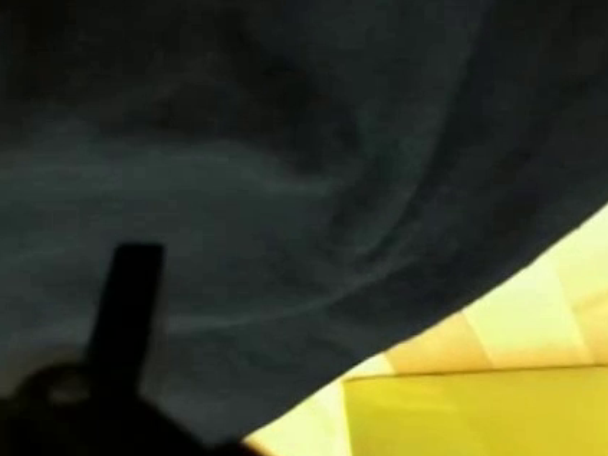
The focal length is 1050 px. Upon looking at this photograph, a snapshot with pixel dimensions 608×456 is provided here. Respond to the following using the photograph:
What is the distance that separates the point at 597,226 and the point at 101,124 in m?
0.142

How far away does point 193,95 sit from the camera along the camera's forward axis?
7.34 inches

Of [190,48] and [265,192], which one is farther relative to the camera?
[265,192]

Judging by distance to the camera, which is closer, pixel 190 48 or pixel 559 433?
pixel 190 48

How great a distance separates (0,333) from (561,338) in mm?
154

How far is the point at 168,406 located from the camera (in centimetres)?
30.1

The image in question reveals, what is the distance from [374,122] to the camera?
0.212 metres

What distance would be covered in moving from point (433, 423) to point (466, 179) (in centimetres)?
9.4

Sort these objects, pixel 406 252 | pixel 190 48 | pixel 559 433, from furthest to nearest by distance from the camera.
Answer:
1. pixel 559 433
2. pixel 406 252
3. pixel 190 48

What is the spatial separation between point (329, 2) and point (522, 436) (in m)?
0.156

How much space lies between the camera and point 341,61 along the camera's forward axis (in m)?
0.197

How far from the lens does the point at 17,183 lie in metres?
0.194

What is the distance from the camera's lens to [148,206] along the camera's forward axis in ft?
0.722

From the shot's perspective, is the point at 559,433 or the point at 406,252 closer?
the point at 406,252

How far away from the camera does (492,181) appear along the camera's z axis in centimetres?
23.4

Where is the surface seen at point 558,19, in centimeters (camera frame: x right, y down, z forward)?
(5.0, -4.1, 20.8)

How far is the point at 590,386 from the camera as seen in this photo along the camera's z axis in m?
0.307

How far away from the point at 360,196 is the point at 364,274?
0.095 ft

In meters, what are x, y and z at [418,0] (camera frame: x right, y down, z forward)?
(0.021, -0.042, 0.194)

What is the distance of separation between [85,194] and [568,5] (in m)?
0.102

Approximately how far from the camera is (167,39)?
176 millimetres

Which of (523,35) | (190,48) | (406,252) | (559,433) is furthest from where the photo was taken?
(559,433)

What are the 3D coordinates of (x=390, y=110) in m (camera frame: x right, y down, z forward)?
(0.017, -0.024, 0.211)
